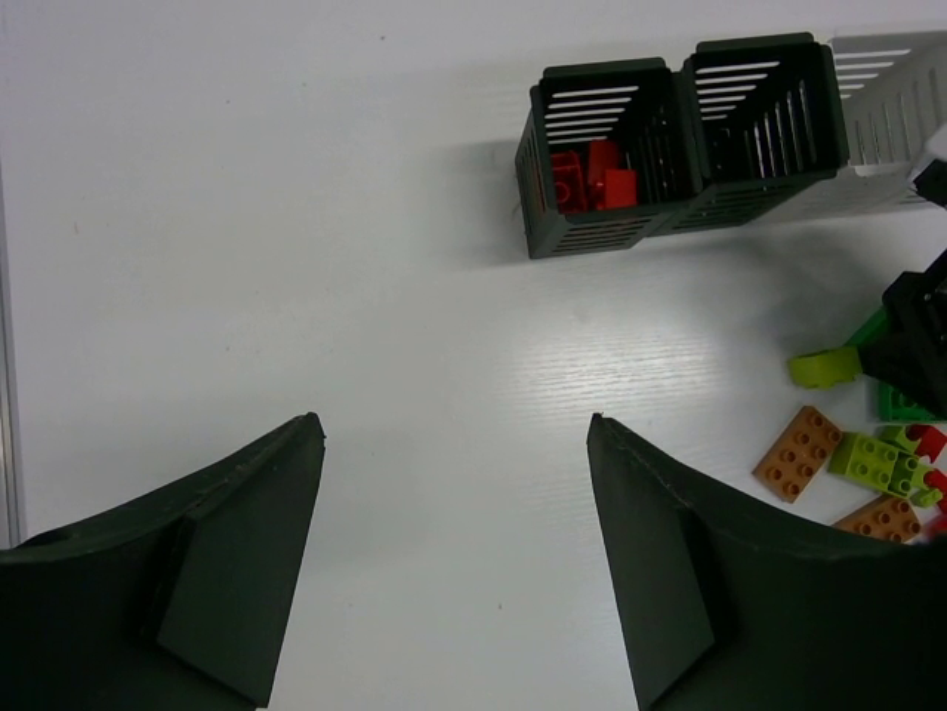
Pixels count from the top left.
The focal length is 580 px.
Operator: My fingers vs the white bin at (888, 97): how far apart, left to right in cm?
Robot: right: 27.9
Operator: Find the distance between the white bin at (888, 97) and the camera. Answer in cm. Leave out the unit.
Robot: 37.8
